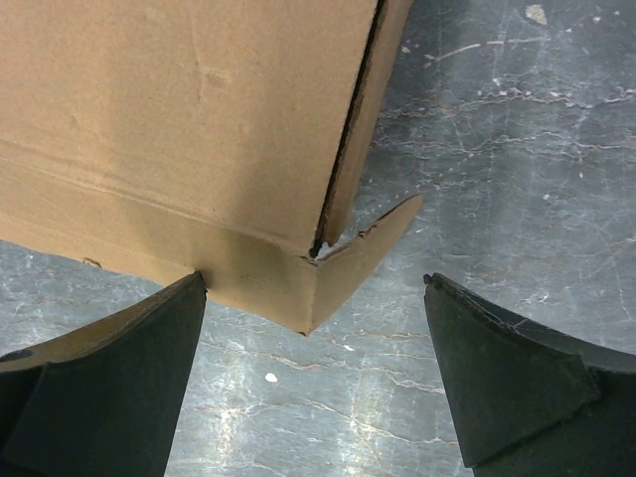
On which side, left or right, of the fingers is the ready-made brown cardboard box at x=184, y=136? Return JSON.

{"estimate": "left"}

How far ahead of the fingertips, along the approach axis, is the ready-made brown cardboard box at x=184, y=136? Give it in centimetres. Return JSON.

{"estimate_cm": 1.3}

